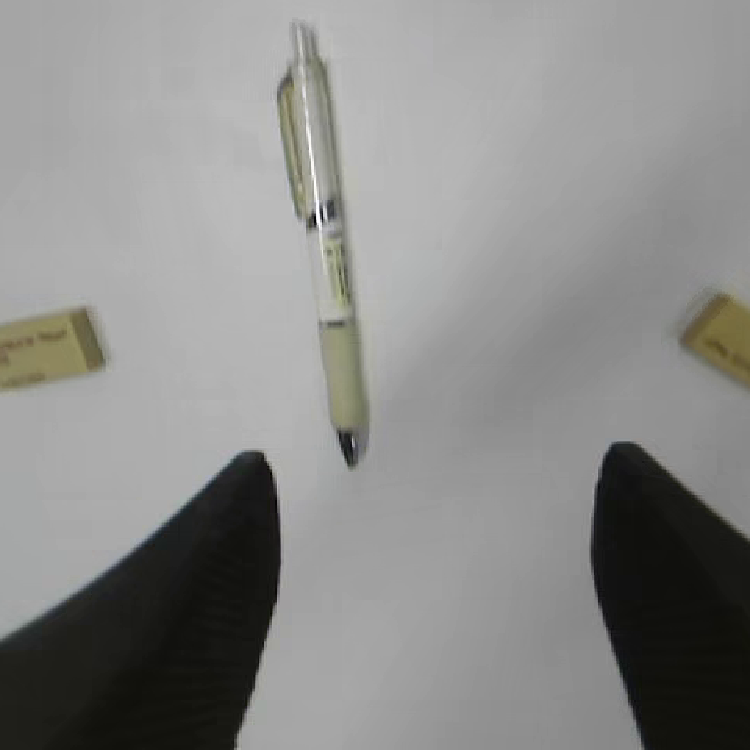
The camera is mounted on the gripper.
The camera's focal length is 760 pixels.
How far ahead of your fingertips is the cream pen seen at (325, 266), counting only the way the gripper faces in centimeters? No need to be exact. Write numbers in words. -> thirteen centimetres
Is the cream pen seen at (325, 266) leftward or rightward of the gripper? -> left
